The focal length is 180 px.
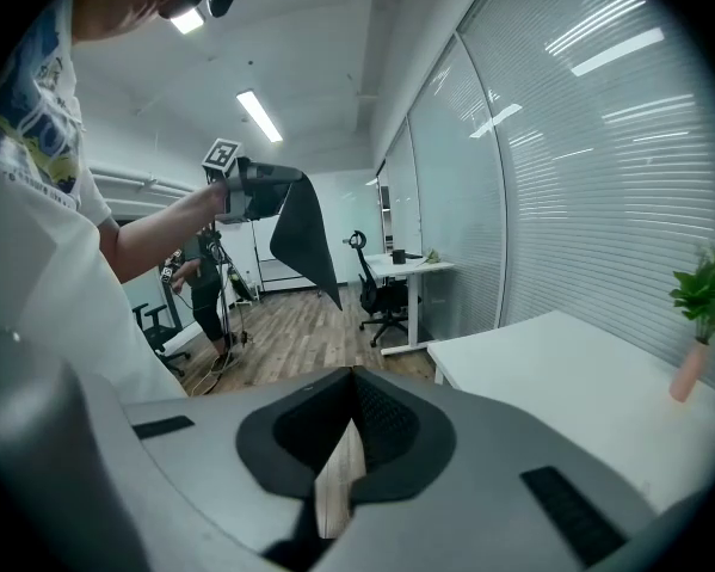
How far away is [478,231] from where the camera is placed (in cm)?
100.8

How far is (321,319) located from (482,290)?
6.950 ft

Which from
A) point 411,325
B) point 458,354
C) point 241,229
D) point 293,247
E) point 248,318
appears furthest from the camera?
point 241,229

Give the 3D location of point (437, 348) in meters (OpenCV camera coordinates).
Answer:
(0.228, 0.179, 0.481)

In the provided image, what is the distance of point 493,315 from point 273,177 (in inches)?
49.93

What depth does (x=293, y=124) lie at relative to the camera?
2738 millimetres

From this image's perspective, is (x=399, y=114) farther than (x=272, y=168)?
Yes

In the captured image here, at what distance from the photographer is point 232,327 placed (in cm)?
253.3

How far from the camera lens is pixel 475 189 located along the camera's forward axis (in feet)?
3.066

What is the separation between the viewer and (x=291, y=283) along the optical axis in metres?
4.038

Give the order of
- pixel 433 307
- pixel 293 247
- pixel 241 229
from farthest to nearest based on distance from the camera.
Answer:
1. pixel 241 229
2. pixel 433 307
3. pixel 293 247

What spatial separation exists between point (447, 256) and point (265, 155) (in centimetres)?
449.7

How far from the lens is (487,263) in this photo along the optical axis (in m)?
0.970

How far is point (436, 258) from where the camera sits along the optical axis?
1.460m

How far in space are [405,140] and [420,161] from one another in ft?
1.841

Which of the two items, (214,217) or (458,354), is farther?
(458,354)

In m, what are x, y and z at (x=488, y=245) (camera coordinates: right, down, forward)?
(0.791, -0.237, 0.933)

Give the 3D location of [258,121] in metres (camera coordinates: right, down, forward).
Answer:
(-1.403, -2.311, 1.785)

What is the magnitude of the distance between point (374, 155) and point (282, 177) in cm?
400.8

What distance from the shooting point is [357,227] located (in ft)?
12.951

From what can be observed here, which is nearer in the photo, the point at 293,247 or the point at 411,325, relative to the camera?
the point at 293,247

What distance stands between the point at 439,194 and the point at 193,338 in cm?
374.7

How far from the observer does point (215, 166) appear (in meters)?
0.240
